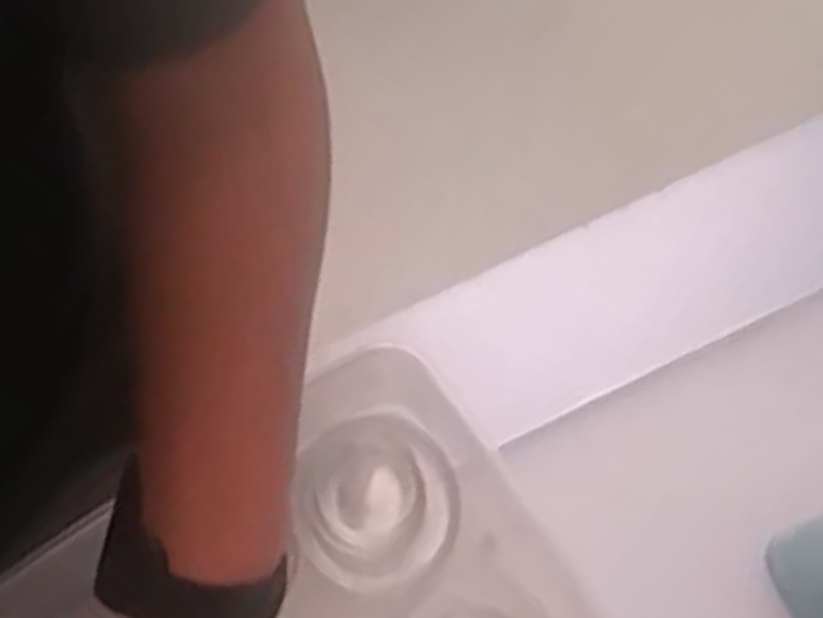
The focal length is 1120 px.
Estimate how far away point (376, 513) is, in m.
0.629
